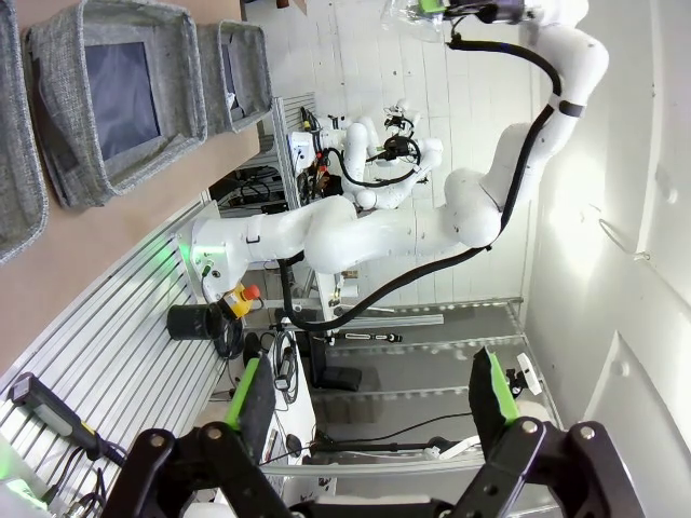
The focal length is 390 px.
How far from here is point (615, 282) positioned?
6.847ft

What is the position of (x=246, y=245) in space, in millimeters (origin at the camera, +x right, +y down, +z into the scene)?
(-238, -45, 892)

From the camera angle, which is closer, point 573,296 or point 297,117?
point 297,117

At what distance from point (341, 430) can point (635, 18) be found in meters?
3.464

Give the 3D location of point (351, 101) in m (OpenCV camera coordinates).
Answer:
(0.021, -1.444, 3.283)

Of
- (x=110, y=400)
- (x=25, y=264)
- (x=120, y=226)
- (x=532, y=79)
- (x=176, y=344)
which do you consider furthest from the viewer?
(x=532, y=79)

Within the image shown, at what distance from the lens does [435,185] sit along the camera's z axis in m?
3.548

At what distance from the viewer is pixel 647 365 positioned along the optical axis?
1.710 meters

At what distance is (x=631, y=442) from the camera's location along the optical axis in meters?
1.795

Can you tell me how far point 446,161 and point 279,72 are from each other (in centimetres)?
172.3

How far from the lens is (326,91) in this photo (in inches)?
128.31

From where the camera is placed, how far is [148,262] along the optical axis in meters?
0.738

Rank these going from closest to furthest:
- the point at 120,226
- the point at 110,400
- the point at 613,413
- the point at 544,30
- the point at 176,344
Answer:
the point at 120,226
the point at 544,30
the point at 110,400
the point at 176,344
the point at 613,413

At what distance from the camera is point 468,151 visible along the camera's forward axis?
3.352 metres

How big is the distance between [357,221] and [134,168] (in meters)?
0.503

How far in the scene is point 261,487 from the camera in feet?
0.260

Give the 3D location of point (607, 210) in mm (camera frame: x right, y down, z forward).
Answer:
(1662, -346, 2131)

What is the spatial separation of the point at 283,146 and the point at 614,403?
255.2cm

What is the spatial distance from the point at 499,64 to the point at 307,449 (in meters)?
3.297

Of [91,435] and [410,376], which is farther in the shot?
[410,376]

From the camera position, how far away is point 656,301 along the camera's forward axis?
1.639m

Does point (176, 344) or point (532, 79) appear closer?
point (176, 344)

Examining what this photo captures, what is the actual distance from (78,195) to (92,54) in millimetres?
193
